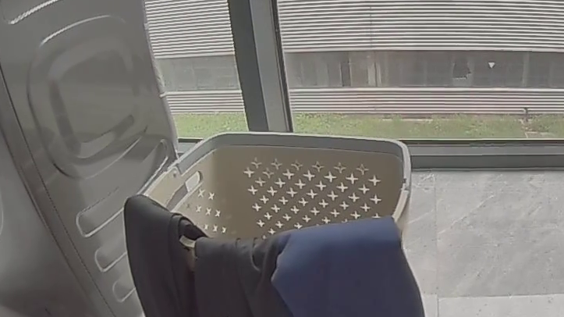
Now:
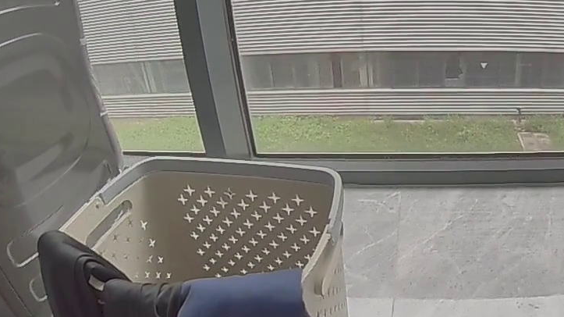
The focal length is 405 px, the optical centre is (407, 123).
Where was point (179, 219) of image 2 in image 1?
[244, 191]
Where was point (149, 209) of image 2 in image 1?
[216, 181]
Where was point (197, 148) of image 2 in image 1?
[246, 132]
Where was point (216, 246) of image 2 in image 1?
[277, 217]
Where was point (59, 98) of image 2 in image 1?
[126, 78]
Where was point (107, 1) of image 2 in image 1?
out of view
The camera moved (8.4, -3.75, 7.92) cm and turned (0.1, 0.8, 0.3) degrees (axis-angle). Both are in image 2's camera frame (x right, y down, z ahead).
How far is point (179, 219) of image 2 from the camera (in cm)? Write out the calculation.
Match in image 1: (244, 191)
Lens distortion: too large to triangulate
Estimated depth: about 65.8 cm
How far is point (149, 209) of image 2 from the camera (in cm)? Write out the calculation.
Match in image 1: (216, 181)
Lens distortion: too large to triangulate
Estimated depth: about 61.6 cm
